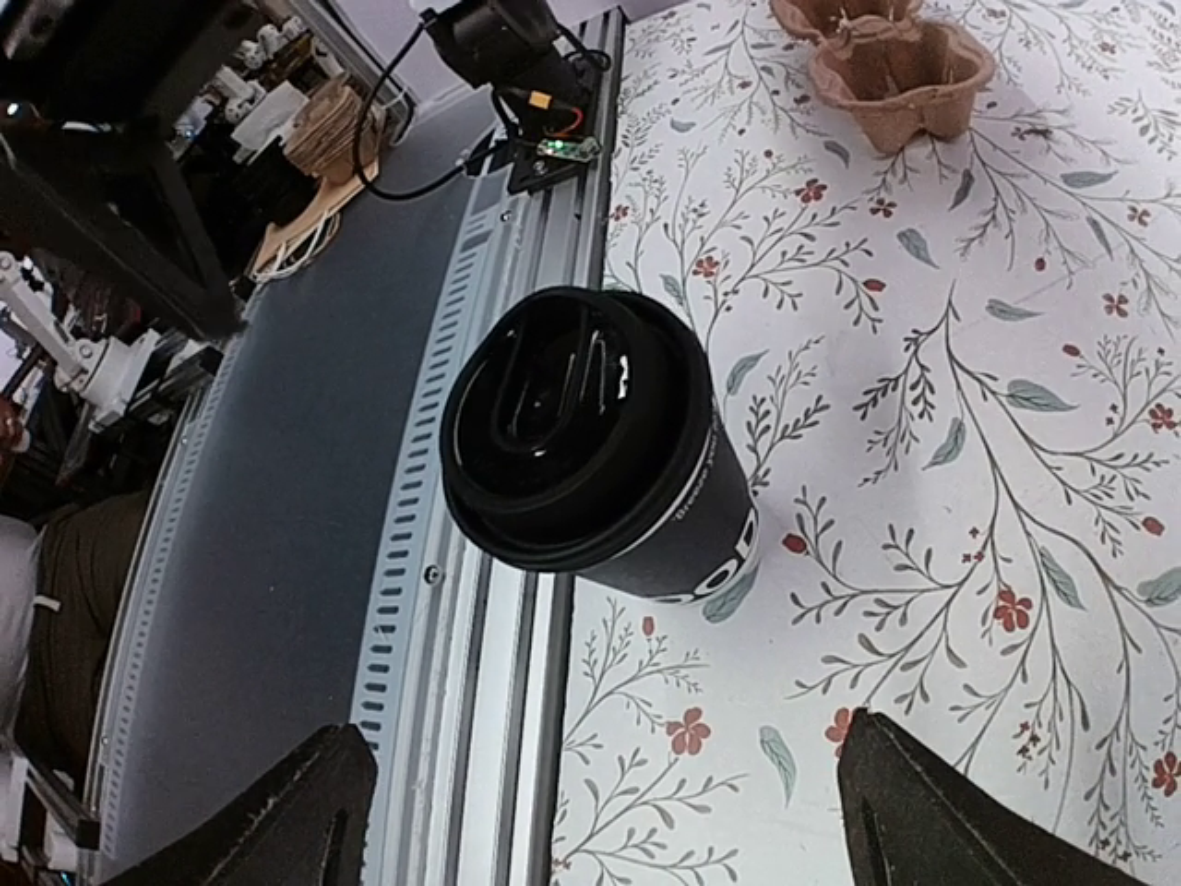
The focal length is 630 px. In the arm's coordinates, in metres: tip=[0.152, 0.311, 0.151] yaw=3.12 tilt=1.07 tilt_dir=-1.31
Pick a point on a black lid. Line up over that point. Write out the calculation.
Black lid: pixel (563, 419)
Where the gripper would land: (784, 766)
Error right in the picture ≈ -0.020 m
Error up in the picture ≈ 0.085 m
Picture right, in the arm's axes = (cos(yaw), sin(yaw)) = (cos(3.12), sin(3.12)) = (-1.000, 0.022)
Picture up, in the arm's axes = (-sin(yaw), cos(yaw)) = (-0.022, -1.000)
Move = error right × picture right + error up × picture up = -0.020 × (-1.000, 0.022) + 0.085 × (-0.022, -1.000) = (0.018, -0.085) m
New position = tip + move = (0.152, 0.311) + (0.018, -0.085) = (0.170, 0.226) m
Length of the move = √(0.018² + (-0.085)²) = 0.087 m
Lined up before the move (within 0.02 m)? 0.087 ≥ 0.02, so no
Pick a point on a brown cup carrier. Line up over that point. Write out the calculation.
Brown cup carrier: pixel (908, 74)
Where the gripper would land: (784, 766)
Error right in the picture ≈ 0.159 m
Error up in the picture ≈ 0.346 m
Picture right, in the arm's axes = (cos(yaw), sin(yaw)) = (cos(3.12), sin(3.12)) = (-1.000, 0.022)
Picture up, in the arm's axes = (-sin(yaw), cos(yaw)) = (-0.022, -1.000)
Move = error right × picture right + error up × picture up = 0.159 × (-1.000, 0.022) + 0.346 × (-0.022, -1.000) = (-0.167, -0.343) m
New position = tip + move = (0.152, 0.311) + (-0.167, -0.343) = (-0.015, -0.032) m
Length of the move = √((-0.167)² + (-0.343)²) = 0.381 m
Lined up before the move (within 0.02 m)? 0.381 ≥ 0.02, so no
